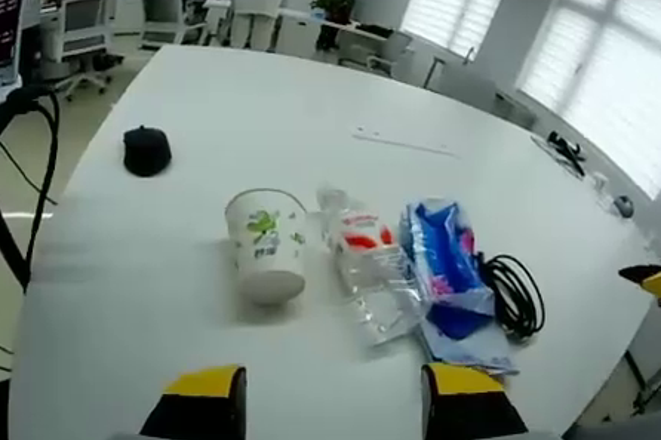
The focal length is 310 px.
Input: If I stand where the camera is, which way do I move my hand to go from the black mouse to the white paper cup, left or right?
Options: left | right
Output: right
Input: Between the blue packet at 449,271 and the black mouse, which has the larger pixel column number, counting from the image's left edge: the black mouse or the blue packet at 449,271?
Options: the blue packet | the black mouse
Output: the blue packet
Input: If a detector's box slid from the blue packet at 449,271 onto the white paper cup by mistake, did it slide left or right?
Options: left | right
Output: left
